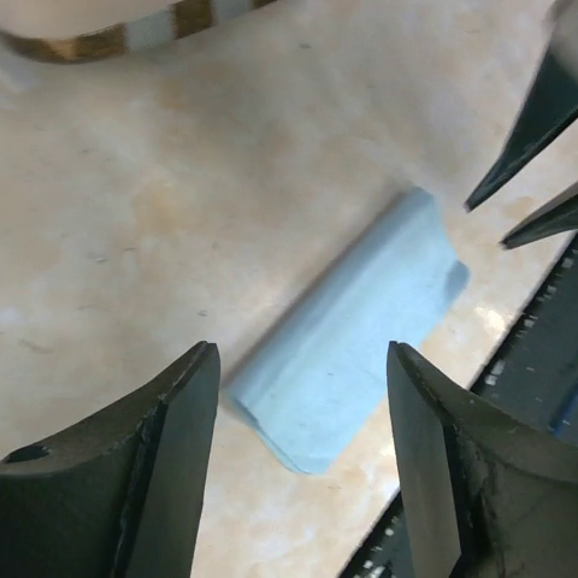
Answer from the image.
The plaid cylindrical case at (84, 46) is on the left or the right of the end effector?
left

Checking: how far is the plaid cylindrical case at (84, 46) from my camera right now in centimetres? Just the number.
15.2

